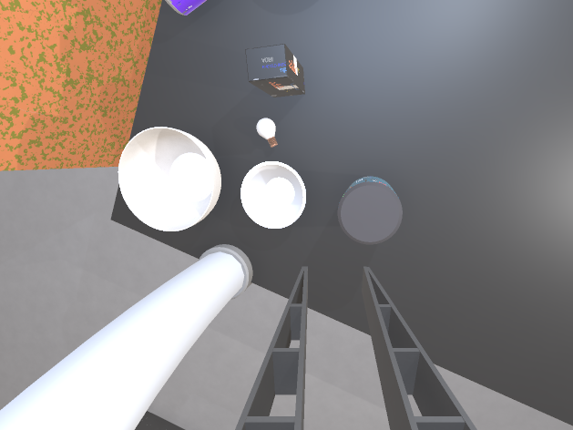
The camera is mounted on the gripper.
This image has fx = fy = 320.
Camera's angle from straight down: 18°
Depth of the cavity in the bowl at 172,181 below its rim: 0.070 metres
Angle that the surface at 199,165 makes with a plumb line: 90°
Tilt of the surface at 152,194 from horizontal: 60°
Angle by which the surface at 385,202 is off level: 0°
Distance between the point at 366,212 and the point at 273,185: 0.176 metres
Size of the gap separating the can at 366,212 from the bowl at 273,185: 0.051 metres
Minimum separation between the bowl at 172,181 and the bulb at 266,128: 0.071 metres
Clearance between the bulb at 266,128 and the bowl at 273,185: 0.028 metres
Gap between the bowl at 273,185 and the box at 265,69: 0.091 metres
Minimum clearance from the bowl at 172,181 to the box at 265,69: 0.108 metres
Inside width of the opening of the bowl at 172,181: 0.140 metres
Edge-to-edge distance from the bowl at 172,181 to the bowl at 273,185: 0.029 metres
